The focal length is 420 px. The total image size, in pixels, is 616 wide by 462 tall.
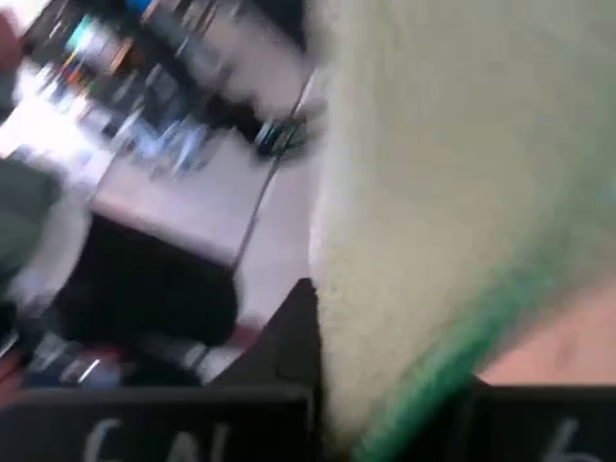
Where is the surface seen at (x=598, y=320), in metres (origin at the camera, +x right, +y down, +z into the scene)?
(0.191, 0.059, 0.283)

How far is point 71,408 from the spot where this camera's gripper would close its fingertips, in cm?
8.1

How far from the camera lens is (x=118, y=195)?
162.82 inches

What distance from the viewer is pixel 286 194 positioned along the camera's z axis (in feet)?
8.19

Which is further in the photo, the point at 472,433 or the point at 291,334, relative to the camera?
the point at 291,334

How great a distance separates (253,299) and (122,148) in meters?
2.29

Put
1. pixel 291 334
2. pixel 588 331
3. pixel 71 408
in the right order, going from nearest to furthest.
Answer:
pixel 71 408, pixel 291 334, pixel 588 331

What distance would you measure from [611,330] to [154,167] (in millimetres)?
4028

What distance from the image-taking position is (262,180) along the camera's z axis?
2.80 metres

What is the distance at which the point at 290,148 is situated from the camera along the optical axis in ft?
2.38

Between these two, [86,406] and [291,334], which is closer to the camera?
[86,406]

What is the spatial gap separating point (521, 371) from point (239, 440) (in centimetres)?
31.9

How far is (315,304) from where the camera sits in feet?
0.28

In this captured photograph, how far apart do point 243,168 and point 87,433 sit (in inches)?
123.53

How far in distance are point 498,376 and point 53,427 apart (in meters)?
0.33

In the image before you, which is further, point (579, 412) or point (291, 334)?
point (291, 334)

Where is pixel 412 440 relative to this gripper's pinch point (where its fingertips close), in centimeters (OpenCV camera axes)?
(0.8, 0.7, -5.9)

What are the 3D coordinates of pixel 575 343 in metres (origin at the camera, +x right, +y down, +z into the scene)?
(0.178, 0.075, 0.286)

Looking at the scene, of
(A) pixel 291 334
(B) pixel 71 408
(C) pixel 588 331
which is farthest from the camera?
(C) pixel 588 331

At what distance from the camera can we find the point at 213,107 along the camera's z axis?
0.67 meters

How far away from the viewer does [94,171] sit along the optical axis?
3624mm

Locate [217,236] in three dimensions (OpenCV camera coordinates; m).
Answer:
(-0.611, 0.038, 2.778)

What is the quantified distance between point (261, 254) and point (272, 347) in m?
2.30

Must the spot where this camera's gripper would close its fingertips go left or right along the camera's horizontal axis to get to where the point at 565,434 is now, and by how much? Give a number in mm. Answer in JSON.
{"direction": "right", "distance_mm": 18}

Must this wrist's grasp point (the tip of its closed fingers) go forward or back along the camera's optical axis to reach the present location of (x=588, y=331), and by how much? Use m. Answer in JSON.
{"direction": "forward", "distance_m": 0.174}

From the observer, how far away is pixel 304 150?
72.8cm

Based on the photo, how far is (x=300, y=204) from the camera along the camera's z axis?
2320 millimetres
